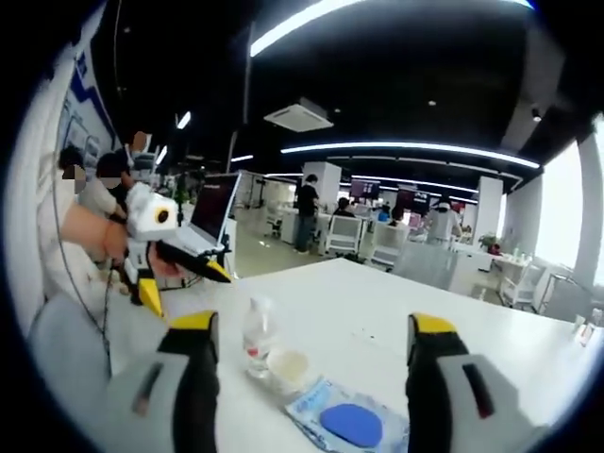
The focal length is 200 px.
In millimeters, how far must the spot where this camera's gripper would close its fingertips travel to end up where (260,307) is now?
183

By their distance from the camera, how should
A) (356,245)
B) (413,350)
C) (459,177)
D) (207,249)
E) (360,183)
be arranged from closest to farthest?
(413,350), (207,249), (356,245), (360,183), (459,177)

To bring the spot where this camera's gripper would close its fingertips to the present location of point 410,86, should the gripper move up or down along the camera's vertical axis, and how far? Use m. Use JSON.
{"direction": "up", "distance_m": 1.890}

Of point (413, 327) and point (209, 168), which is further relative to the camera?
point (209, 168)

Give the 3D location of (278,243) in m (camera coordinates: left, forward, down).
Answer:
(0.719, 4.426, 0.321)

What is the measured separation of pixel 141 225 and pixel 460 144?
4.401 metres

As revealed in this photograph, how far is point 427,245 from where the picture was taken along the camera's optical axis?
117.8 cm

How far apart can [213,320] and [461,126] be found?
12.255 feet

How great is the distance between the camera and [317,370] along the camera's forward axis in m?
0.333

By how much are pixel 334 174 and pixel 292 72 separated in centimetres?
296.2

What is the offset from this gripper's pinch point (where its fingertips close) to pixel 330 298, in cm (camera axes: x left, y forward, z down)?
(-6.0, 54.2, 19.3)

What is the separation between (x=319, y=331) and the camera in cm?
47.3

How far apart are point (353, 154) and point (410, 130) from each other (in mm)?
1947

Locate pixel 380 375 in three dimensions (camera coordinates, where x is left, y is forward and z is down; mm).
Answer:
(-149, 317, 313)

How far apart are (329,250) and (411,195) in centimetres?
168.5

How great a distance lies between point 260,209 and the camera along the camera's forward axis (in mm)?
5353

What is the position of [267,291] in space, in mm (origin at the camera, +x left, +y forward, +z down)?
(153, 667, 221)

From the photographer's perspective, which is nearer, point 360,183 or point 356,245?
point 356,245

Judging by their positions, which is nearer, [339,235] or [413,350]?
[413,350]

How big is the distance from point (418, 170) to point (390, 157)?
3.361 ft

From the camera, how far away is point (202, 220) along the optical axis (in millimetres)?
690

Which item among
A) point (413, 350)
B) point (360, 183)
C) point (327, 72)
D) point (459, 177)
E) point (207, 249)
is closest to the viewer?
point (413, 350)

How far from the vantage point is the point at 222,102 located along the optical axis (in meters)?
2.768

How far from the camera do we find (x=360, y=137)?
4060 mm

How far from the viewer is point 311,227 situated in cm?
387.9

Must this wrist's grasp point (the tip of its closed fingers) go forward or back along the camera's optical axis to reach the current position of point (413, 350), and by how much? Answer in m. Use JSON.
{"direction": "back", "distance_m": 0.056}

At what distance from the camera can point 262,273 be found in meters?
2.681
